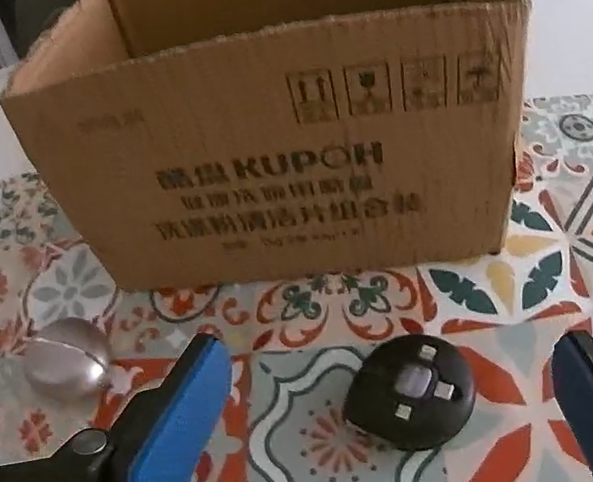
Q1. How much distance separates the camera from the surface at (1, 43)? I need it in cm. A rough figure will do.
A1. around 154 centimetres

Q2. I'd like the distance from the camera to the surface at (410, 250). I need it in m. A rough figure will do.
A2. around 0.26 metres

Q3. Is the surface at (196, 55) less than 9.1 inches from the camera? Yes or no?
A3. yes

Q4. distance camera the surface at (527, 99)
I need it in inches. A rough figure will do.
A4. around 14 inches

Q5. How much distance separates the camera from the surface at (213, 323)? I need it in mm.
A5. around 279 millimetres

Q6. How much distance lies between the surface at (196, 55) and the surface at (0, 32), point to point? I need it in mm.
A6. around 1868 millimetres

